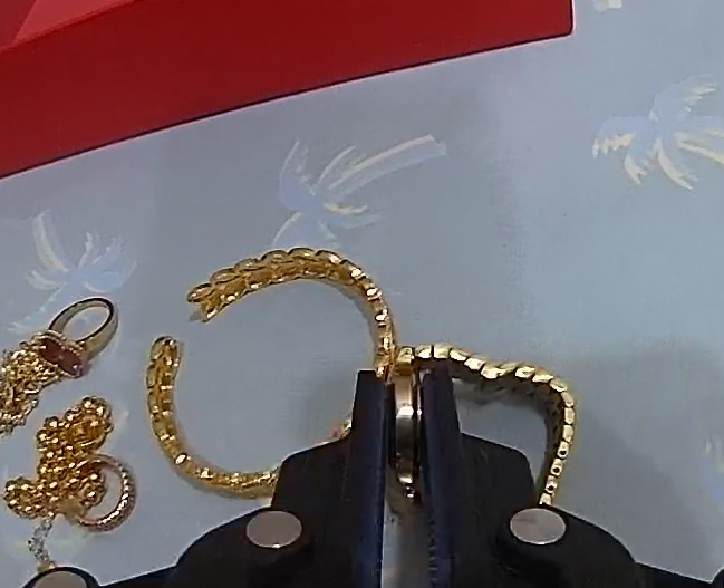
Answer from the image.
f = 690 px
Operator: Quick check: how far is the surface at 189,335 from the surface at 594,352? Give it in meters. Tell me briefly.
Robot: Straight line: 0.095 metres.
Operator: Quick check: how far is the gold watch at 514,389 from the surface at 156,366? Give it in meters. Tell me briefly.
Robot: Straight line: 0.083 metres.
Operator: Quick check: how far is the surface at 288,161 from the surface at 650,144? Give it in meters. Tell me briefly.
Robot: Straight line: 0.098 metres.
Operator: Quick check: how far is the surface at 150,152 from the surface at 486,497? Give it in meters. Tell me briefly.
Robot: Straight line: 0.165 metres.
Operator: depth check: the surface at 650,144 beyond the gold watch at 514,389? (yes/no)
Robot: yes
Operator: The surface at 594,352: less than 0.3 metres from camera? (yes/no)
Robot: yes
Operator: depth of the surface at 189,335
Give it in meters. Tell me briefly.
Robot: About 0.167 metres.
